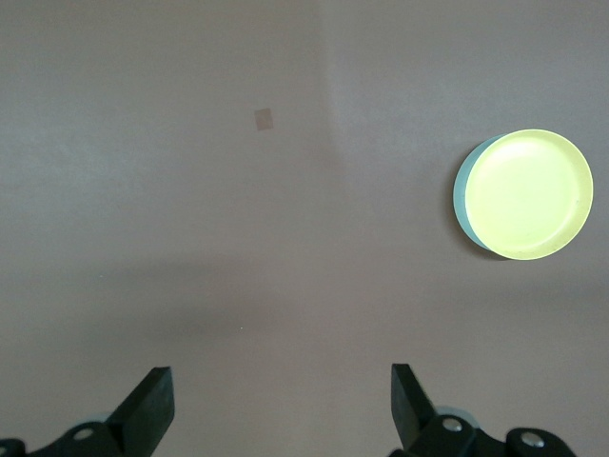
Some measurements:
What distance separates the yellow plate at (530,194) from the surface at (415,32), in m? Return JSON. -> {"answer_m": 0.289}
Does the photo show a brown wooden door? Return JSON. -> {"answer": false}
